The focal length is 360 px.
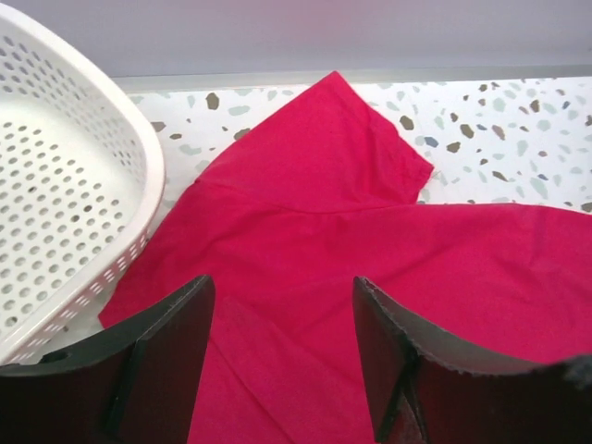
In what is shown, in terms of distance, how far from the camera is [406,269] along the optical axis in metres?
0.316

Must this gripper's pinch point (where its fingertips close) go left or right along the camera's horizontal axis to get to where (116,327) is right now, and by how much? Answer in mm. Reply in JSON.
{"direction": "left", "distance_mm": 39}

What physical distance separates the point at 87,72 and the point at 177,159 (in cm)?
10.0

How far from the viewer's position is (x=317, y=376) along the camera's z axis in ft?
0.892

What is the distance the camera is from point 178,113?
0.340 m

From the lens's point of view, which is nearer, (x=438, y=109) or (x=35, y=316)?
(x=35, y=316)

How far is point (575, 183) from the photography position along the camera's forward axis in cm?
39.5

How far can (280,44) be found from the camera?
14.27 inches

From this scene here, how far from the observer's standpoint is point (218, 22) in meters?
0.325

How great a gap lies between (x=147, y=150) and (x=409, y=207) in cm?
21.8

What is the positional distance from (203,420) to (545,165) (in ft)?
1.382

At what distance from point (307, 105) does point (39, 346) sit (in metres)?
0.298

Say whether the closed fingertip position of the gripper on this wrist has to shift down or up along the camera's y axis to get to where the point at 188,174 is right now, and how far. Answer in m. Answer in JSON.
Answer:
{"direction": "up", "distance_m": 0.069}

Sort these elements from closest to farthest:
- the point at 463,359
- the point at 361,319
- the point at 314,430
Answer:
the point at 463,359
the point at 361,319
the point at 314,430

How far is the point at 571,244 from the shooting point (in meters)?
0.356

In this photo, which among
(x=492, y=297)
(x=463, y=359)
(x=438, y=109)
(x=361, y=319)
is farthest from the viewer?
(x=438, y=109)

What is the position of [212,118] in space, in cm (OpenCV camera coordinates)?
(-8.6, -10.2, 34.5)

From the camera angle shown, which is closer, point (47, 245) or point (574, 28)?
point (47, 245)

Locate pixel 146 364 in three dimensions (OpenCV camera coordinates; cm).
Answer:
(-3.5, 3.2, 8.2)

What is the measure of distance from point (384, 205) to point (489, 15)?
250 mm

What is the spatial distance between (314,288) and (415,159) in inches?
6.67

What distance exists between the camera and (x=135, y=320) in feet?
0.313

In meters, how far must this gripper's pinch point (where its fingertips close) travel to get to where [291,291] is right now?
0.144

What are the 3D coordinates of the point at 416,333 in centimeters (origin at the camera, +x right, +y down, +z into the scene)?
(2.8, 2.6, 8.7)

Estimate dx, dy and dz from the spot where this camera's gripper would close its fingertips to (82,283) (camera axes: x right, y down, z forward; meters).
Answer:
(-0.110, 0.007, 0.044)

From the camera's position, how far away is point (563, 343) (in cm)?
31.9

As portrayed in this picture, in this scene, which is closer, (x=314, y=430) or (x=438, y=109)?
(x=314, y=430)
